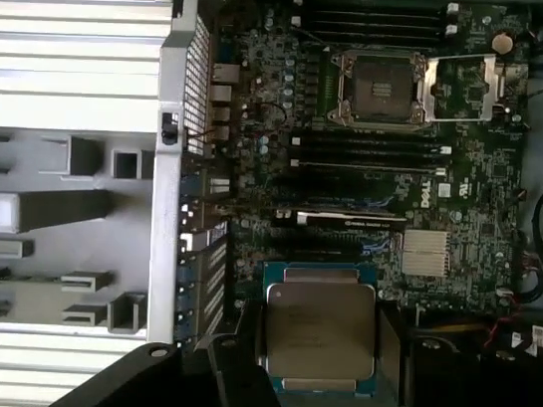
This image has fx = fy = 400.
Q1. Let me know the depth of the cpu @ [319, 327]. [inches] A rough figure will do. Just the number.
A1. 6

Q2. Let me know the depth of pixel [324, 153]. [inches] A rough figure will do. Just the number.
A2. 15

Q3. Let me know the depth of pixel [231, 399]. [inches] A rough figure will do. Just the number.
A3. 3

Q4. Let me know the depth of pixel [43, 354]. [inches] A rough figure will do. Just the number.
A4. 18

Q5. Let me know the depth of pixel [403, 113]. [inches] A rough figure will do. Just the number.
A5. 15

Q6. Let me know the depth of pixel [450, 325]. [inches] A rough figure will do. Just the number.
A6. 14

